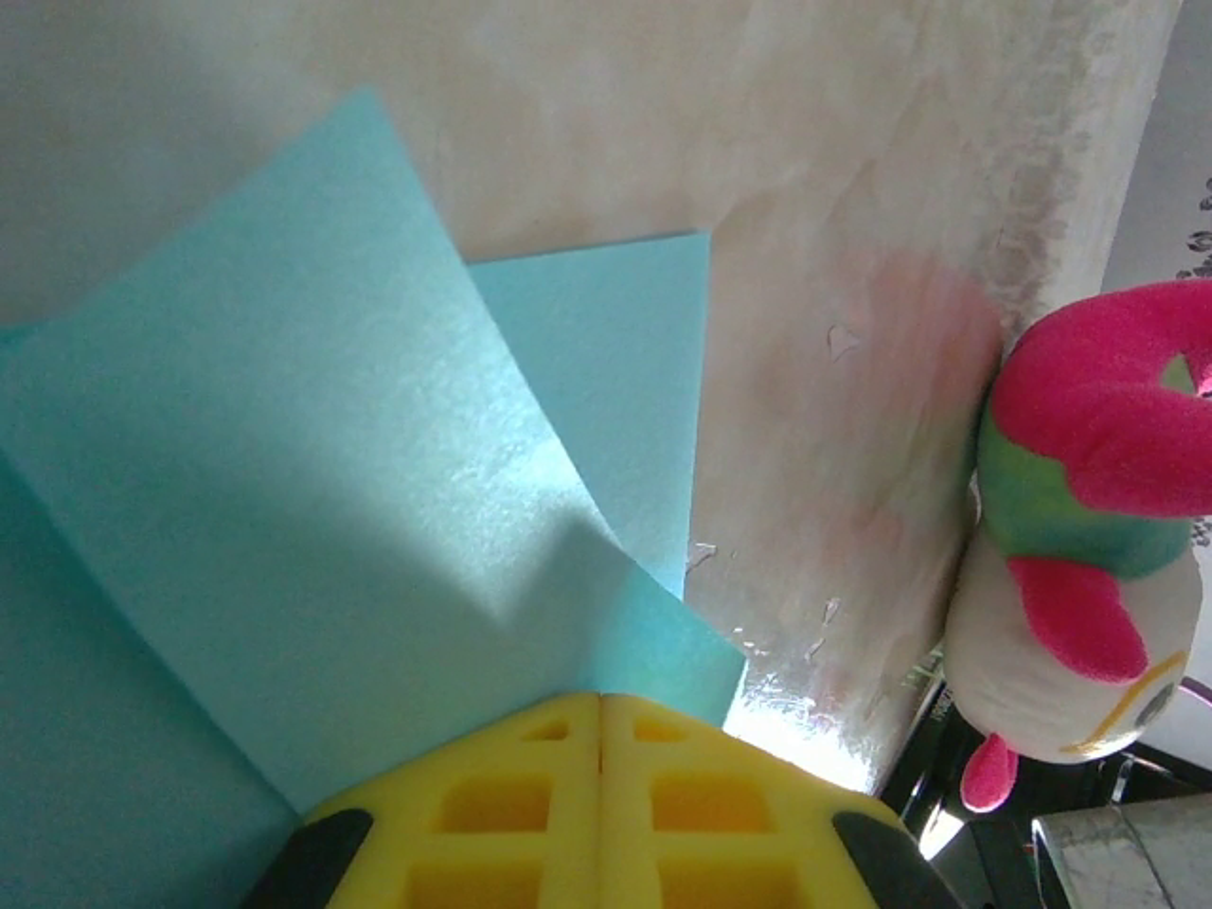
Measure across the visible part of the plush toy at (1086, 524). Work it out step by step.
Actual span ≈ 17.5 cm
Edge pixels: (1050, 761), (1123, 292)
Span in pixels = √((1123 - 1050)² + (761 - 292)²) = 475 px
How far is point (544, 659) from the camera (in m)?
0.085
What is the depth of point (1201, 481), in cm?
19.6
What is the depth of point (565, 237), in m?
0.071
